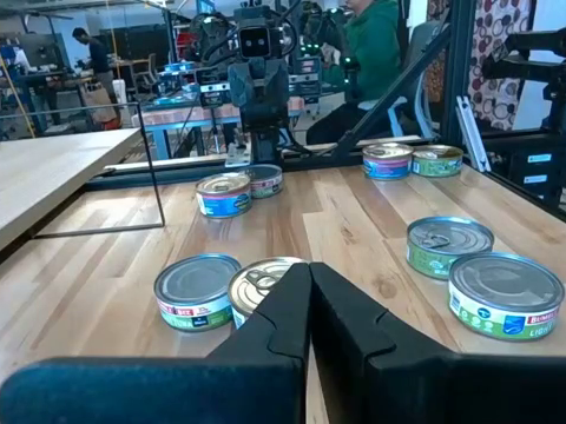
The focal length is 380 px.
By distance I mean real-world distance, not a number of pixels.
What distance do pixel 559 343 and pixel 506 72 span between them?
2.452 feet

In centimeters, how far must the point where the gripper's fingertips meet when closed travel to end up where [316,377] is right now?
20.8

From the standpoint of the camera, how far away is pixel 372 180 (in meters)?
0.663

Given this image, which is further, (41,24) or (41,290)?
(41,24)

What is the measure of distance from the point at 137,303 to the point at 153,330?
5.4 cm

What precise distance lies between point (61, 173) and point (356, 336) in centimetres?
35.4

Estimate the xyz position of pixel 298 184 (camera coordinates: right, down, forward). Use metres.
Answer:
(0.028, -0.049, 0.677)

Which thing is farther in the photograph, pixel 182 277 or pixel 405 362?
pixel 182 277

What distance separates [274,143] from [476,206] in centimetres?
36.9

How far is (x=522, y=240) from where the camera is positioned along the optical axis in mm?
440

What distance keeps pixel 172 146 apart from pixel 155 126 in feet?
0.607

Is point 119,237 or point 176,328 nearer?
point 176,328

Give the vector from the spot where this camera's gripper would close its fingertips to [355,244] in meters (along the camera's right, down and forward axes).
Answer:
(0.080, 0.020, 0.358)

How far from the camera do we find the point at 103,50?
354.5 centimetres

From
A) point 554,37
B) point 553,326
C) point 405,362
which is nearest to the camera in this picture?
point 405,362

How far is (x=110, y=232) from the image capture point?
563 millimetres

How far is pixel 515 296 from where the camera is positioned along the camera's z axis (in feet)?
1.005

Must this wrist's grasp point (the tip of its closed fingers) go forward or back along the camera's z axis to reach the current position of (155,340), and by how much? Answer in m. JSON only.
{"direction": "forward", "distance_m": 0.233}

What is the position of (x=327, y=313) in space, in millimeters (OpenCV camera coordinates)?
(9, 22, 80)

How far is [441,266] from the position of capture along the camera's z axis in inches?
14.87

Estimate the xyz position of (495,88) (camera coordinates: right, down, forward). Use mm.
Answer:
(1229, -711, 2213)

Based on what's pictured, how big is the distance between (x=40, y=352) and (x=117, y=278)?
0.119m

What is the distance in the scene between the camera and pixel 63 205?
68.2 centimetres

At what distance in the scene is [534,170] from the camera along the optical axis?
0.760m

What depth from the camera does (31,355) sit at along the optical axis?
0.336 m

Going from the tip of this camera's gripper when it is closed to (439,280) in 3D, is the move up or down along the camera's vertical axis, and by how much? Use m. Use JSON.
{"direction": "down", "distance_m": 0.050}

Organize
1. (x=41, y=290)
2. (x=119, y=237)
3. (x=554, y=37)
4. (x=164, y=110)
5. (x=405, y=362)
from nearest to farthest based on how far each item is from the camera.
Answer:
(x=405, y=362)
(x=41, y=290)
(x=119, y=237)
(x=554, y=37)
(x=164, y=110)
